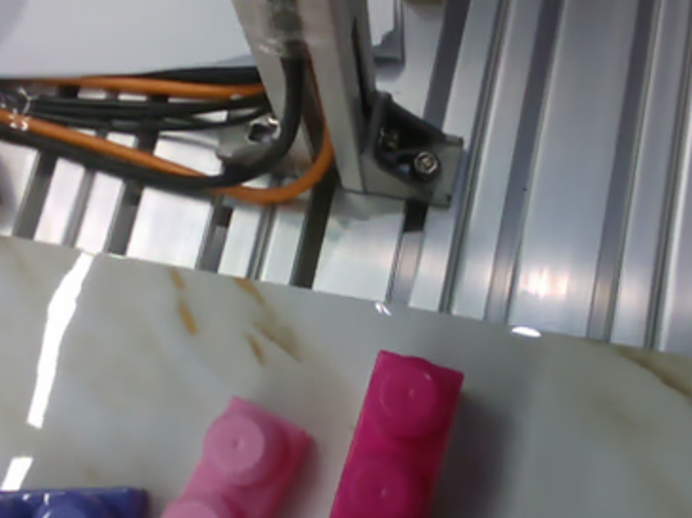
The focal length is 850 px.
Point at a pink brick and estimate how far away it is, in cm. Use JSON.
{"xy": [394, 464], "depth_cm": 26.8}
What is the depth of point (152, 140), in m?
0.367
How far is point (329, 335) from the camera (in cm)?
33.8
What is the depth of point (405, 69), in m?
0.365
